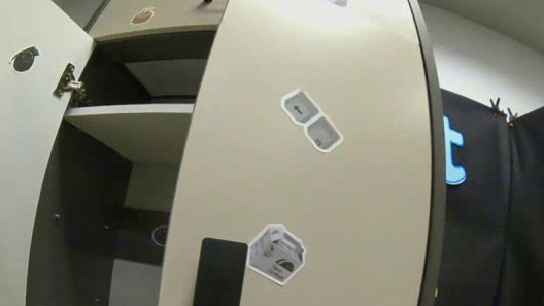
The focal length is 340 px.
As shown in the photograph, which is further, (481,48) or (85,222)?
(481,48)

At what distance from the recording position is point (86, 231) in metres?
0.500

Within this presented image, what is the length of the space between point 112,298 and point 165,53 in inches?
22.22

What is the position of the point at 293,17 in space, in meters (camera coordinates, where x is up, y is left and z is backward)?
(0.216, -0.031, -0.416)

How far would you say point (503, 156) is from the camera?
1.008 meters

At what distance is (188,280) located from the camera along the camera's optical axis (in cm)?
27.5

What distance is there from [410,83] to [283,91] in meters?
0.159

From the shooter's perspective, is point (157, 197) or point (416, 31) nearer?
point (416, 31)

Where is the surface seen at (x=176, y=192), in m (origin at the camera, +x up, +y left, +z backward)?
(-0.041, 0.093, -0.309)

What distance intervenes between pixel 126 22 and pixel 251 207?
0.424 m

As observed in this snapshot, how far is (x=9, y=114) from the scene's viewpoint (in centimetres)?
31.3

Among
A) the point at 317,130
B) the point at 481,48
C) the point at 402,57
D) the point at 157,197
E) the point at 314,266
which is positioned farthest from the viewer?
the point at 481,48

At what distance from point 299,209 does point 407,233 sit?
0.116 meters

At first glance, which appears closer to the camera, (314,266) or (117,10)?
(314,266)

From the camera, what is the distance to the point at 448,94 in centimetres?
112.7

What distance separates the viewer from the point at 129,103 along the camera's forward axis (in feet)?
2.058

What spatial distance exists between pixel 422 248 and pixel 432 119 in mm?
174

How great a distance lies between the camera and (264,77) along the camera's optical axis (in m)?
0.369

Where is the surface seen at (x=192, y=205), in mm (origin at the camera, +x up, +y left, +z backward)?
(-56, 77, -305)

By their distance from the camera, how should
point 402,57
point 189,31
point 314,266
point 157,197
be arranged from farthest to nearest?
point 157,197 → point 189,31 → point 402,57 → point 314,266

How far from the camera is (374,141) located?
13.49 inches

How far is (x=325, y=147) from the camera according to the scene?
0.336 meters

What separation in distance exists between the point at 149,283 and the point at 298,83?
51.9 centimetres
